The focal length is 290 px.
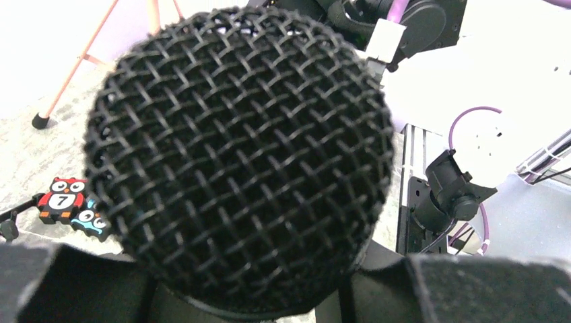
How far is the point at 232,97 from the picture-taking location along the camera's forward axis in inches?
2.38

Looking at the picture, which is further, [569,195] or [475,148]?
[569,195]

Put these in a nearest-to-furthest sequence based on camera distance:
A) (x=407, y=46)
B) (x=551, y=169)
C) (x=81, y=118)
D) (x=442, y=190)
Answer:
(x=407, y=46) → (x=442, y=190) → (x=81, y=118) → (x=551, y=169)

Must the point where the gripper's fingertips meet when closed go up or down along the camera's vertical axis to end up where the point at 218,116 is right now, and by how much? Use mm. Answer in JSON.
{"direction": "up", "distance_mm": 27}

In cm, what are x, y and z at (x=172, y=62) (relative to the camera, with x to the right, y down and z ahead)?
(-2.4, -2.2, 6.2)

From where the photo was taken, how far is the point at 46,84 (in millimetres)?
551

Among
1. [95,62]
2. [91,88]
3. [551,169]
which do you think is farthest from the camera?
[551,169]

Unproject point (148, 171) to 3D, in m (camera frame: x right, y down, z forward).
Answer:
(-0.026, 0.002, 0.056)

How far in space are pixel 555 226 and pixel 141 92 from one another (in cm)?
80.4

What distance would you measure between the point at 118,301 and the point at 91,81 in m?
0.717

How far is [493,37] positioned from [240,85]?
2.163 feet

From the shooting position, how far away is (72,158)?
47.1cm

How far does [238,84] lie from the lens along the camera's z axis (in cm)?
6.1

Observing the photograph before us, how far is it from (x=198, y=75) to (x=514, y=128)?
1.382 ft

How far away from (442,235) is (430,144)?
11.03 inches

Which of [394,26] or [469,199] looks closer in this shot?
[394,26]

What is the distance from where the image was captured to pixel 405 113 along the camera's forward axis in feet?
2.372

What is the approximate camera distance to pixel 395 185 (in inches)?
22.94

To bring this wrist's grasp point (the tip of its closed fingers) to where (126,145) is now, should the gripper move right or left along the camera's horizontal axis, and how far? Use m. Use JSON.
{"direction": "left", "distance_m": 0.026}

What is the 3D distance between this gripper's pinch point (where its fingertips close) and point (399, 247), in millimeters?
405

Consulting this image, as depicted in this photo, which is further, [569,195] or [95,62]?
[569,195]

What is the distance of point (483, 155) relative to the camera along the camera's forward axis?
0.384 m

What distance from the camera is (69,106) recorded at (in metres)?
0.545

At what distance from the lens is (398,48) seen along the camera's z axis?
22.9 cm

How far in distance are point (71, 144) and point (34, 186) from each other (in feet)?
0.300

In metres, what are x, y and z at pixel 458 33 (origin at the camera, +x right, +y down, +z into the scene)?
(0.142, -0.106, 0.235)

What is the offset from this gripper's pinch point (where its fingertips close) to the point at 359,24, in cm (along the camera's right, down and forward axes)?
(6.6, -12.9, 8.4)
